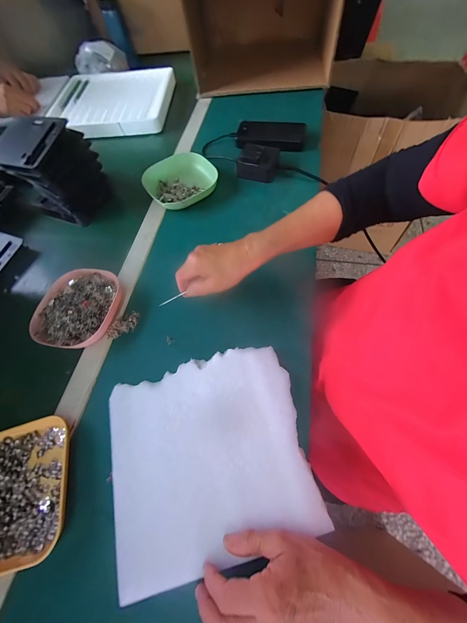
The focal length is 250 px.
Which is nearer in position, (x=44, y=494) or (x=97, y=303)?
(x=44, y=494)

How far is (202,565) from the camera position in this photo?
246 mm

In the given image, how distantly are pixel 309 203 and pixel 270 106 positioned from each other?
53.3 cm

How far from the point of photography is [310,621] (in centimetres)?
20.7

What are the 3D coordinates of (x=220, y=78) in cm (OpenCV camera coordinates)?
(-4.5, -81.5, 86.0)

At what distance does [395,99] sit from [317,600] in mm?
1593

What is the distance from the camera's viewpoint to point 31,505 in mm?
286

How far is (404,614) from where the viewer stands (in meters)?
0.208

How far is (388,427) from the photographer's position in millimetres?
226

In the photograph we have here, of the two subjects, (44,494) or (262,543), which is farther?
(44,494)

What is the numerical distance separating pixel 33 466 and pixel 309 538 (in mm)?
332

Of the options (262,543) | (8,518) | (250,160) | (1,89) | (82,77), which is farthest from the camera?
(82,77)

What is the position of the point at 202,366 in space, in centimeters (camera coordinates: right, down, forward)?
(-4.3, 7.7, 34.7)

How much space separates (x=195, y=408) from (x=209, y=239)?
12.26 inches

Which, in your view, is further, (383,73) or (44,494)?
(383,73)

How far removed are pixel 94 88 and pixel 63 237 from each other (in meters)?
0.585

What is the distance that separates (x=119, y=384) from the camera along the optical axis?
0.344m

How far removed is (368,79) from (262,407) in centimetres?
140.2

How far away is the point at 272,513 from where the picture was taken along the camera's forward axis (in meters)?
0.262

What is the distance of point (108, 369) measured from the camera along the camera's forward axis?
1.178ft

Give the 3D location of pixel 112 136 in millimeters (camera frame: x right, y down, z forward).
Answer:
(-319, -462, 649)

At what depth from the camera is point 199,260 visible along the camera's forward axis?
32.7cm

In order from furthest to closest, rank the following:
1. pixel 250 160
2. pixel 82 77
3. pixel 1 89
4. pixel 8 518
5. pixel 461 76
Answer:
pixel 461 76 > pixel 82 77 > pixel 1 89 > pixel 250 160 > pixel 8 518
